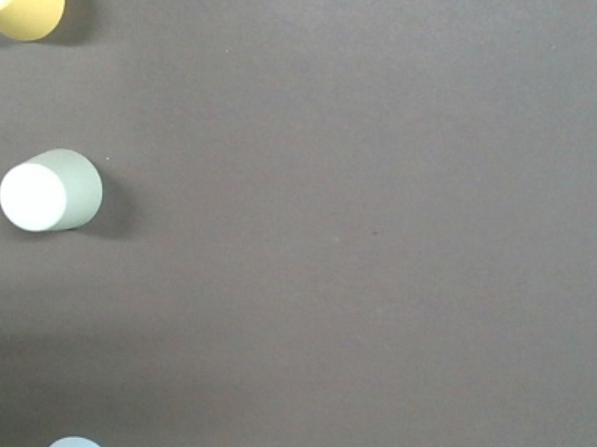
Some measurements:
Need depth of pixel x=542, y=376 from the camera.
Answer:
62.4 centimeters
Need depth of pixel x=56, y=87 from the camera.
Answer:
54.6 centimeters
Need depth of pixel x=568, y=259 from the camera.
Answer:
60.8 centimeters
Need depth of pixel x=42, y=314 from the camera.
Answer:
57.6 centimeters
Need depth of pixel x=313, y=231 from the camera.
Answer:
58.4 centimeters
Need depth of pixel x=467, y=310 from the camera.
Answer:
60.7 centimeters
